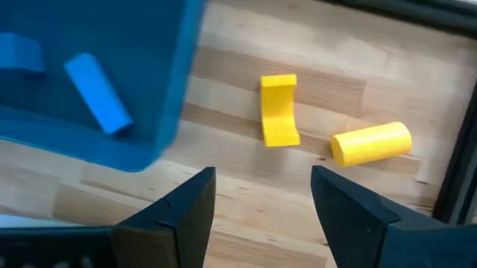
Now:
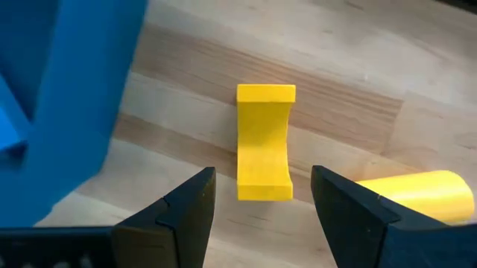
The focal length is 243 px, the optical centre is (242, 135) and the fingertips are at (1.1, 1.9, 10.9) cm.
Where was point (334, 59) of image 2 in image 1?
[320, 58]
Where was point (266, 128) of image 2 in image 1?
[280, 103]
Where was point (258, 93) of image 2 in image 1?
[274, 81]
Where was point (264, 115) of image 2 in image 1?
[278, 95]
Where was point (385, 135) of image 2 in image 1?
[357, 104]
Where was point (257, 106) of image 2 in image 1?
[273, 89]
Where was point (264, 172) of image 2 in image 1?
[281, 130]
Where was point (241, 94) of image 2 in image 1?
[264, 82]
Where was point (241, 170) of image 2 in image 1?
[266, 129]
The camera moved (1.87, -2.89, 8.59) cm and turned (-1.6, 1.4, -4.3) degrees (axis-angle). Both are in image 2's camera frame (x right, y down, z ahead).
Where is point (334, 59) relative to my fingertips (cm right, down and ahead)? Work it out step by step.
Same point in image 1: (320, 58)
Lens distortion: small
Without the rotation = (320, 58) rotated by (1.6, -1.4, 4.3) degrees = (320, 57)
Disparity in x = 320 − 334 = -14 px
Pixels from centre = 320 − 242 = 78 px
Depth = (focal length × move right − pixels from centre × move ahead) / disparity = (243 × 1.87 − 78 × 8.59) / (-14) = (454.41 − 670.02) / (-14) = -215.61 / (-14) = 15.4 cm
Right of the camera = (x − centre x) × depth / focal length = (334 − 242) × 15.4 / 243 = 5.8 cm
Down from the camera = (y − centre y) × depth / focal length = (59 − 135) × 15.4 / 243 = -4.8 cm
Offset = (right, down, depth) − fingertips = (5.8, -4.8, 15.4) − (1.1, 1.9, 10.9) = (4.7, -6.7, 4.5) cm
If I closed now, would that point be between the fingertips? no
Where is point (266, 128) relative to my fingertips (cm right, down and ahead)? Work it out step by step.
Same point in image 1: (280, 103)
Lens distortion: small
Without the rotation = (280, 103) rotated by (1.6, -1.4, 4.3) degrees = (277, 99)
Disparity in y = 99 − 128 = -29 px
Pixels from centre = 99 − 135 = -36 px
Depth = (focal length × move down − pixels from centre × move ahead) / disparity = (243 × (-2.89) − (-36) × 8.59) / (-29) = (-702.27 − (-309.24)) / (-29) = -393.03 / (-29) = 13.6 cm
Right of the camera = (x − centre x) × depth / focal length = (266 − 242) × 13.6 / 243 = 1.3 cm
Down from the camera = (y − centre y) × depth / focal length = (128 − 135) × 13.6 / 243 = -0.4 cm
Offset = (right, down, depth) − fingertips = (1.3, -0.4, 13.6) − (1.1, 1.9, 10.9) = (0.2, -2.3, 2.7) cm
If I closed now, would that point be between the fingertips? no
